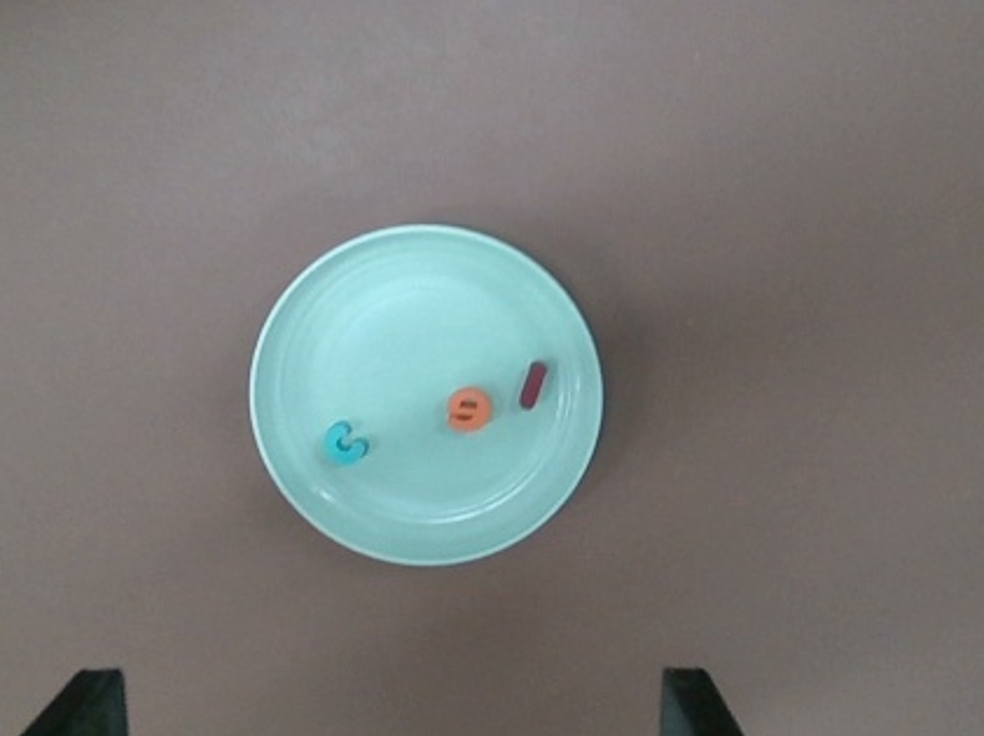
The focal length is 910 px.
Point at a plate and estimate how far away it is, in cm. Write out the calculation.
Pixel: (412, 314)
Endpoints: (251, 394), (601, 394)
Span in pixels = 601 - 251 = 350 px
Physical span ~ 19.7 cm
Distance from the camera = focal length * physical span / span in pixels = 910 * 19.7 / 350 = 51.2 cm
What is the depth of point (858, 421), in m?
0.537
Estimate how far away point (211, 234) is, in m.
0.514
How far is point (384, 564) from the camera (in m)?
0.554
